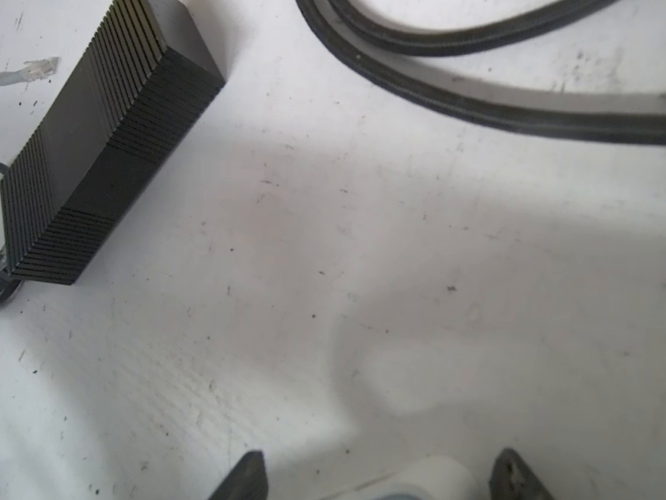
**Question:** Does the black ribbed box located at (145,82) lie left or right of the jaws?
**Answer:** left

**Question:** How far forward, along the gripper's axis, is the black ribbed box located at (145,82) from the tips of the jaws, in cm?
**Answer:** 11.3 cm

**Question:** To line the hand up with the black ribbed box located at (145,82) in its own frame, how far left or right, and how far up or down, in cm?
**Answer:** left by 9.5 cm, up by 7.0 cm

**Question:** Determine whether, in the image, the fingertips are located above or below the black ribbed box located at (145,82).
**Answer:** below

